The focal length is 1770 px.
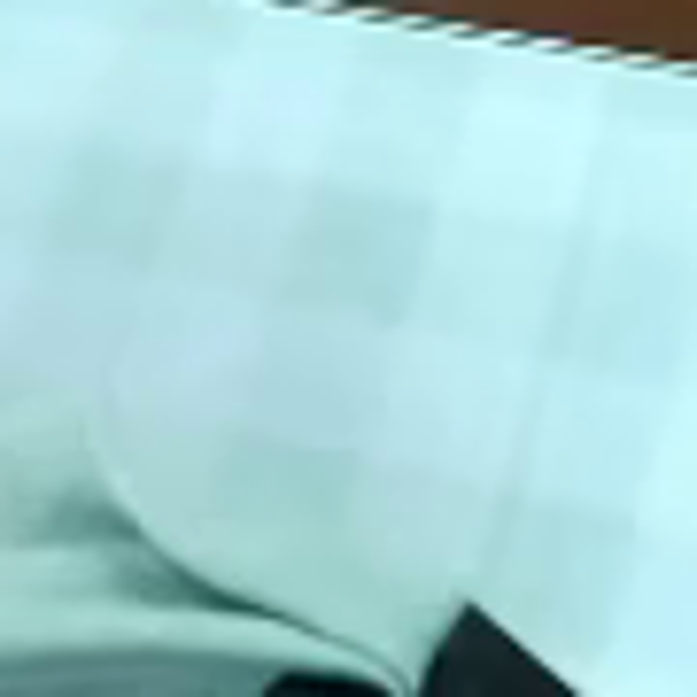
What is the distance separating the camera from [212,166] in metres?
0.542

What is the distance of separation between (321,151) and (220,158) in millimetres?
31

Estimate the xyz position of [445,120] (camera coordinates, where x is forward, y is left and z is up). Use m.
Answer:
(0.535, -0.029, 0.069)

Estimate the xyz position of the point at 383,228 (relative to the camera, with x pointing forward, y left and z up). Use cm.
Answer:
(52.5, -1.0, 3.6)

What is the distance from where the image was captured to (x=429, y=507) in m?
0.492

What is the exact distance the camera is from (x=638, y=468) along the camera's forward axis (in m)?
0.484

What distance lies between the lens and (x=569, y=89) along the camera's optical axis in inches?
20.90

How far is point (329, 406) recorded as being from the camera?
50.8cm

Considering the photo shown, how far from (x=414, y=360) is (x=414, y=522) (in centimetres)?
4.8

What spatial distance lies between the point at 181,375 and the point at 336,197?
0.071m

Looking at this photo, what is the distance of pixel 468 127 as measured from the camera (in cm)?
53.2

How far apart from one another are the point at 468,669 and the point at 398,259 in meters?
0.353

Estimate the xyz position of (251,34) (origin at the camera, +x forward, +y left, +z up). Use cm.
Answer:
(55.7, 3.0, 9.9)

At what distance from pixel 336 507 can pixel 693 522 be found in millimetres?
98

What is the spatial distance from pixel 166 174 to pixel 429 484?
13.0cm

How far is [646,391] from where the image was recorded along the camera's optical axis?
1.618 ft

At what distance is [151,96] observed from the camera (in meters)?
0.555

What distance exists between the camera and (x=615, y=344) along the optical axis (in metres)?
0.500
